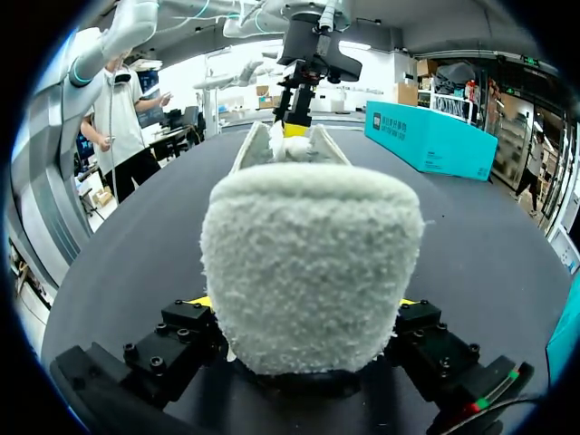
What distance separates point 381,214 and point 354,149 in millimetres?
477

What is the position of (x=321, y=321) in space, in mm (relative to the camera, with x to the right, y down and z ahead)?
(5, 27, 48)

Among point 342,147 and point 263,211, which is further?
point 342,147

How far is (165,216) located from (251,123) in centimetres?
104.8

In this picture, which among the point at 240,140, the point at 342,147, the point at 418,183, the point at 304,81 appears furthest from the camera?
the point at 240,140

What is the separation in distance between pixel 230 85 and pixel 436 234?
79.92 inches

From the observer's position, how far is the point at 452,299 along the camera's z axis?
0.390ft

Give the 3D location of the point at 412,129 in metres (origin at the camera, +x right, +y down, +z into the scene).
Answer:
(0.248, -0.212, 0.339)

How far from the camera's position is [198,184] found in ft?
1.017

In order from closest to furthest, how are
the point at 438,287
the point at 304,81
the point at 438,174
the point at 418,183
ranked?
the point at 438,287 < the point at 304,81 < the point at 418,183 < the point at 438,174

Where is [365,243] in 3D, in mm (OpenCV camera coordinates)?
(16, 5, 46)

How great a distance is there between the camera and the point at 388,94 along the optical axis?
3.108 metres

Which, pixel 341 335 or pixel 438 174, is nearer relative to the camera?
pixel 341 335

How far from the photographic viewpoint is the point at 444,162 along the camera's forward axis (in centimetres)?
33.1

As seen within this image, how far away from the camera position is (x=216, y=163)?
402mm

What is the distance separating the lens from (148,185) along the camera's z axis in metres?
0.340

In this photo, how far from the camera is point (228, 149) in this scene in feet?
1.627

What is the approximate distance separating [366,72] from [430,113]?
4.114m

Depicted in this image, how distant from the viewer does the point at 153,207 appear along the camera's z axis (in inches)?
9.98

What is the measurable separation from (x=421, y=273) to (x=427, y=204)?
14.4 cm

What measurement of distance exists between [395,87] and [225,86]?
2.178m

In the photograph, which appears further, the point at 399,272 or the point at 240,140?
the point at 240,140

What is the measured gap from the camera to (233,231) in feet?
0.154
